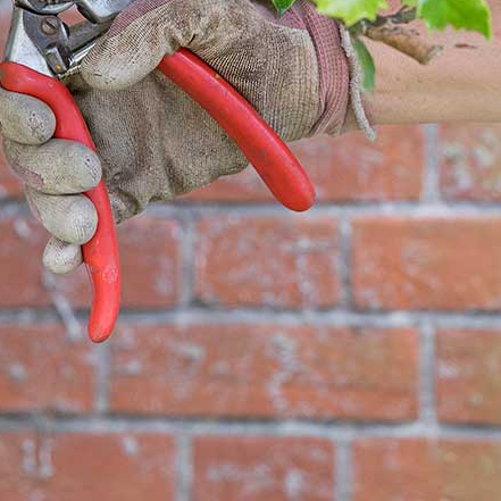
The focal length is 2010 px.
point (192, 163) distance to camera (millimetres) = 965
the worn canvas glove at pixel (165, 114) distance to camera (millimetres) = 966
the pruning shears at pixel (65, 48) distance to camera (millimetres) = 889
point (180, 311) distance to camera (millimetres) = 1337
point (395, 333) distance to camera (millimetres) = 1309
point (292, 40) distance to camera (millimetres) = 925
